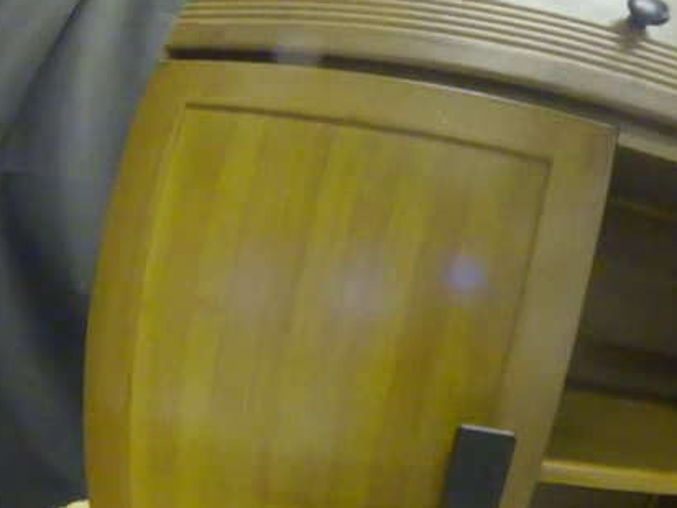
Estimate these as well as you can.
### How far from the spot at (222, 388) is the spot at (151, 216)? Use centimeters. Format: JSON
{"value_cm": 13}

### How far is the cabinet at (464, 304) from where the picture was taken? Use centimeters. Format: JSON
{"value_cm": 28}

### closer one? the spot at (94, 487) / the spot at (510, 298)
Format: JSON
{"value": "spot at (510, 298)"}

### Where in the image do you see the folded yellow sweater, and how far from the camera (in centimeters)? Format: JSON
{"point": null, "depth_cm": null}

